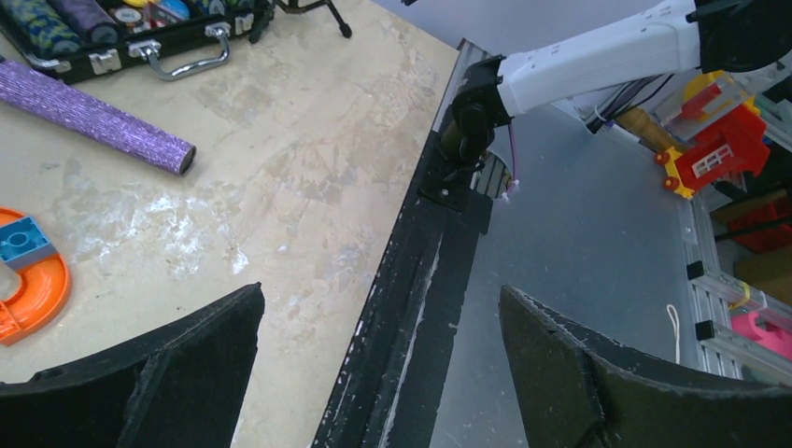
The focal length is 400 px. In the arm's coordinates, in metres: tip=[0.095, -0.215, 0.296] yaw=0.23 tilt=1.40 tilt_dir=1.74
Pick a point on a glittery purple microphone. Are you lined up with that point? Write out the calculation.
Glittery purple microphone: pixel (36, 93)
Where the gripper would land if it went straight down: (286, 402)
Offset right in the picture ≈ -0.281 m
Offset up in the picture ≈ 0.257 m
Picture right, in the arm's axes = (cos(yaw), sin(yaw)) = (cos(0.23), sin(0.23)) = (0.974, 0.228)
Picture up, in the arm's axes = (-sin(yaw), cos(yaw)) = (-0.228, 0.974)
Move = offset right · picture right + offset up · picture up = -0.281 · (0.974, 0.228) + 0.257 · (-0.228, 0.974) = (-0.332, 0.186) m
Target = tip + move = (0.095, -0.215) + (-0.332, 0.186) = (-0.237, -0.029) m
Distance to move = √((-0.332)² + 0.186²) = 0.381 m
Lined up (within 0.02 m)? 0.381 ≥ 0.02, so no
